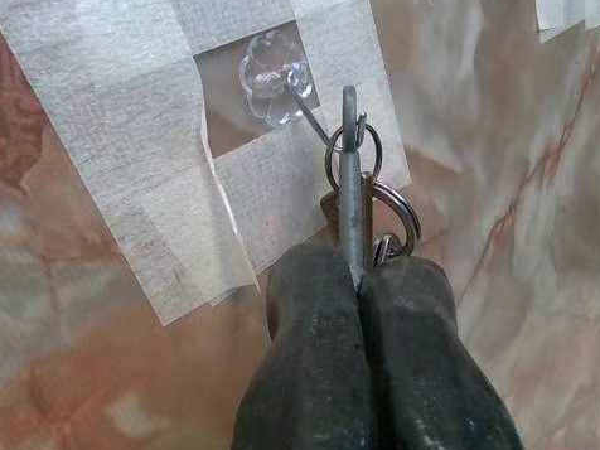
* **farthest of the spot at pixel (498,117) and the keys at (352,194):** The spot at pixel (498,117).
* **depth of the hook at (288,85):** 126 mm.
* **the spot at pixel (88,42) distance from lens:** 94 mm.
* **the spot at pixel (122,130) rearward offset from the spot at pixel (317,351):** 36 mm.
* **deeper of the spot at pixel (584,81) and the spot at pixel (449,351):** The spot at pixel (584,81).
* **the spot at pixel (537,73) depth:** 221 mm.
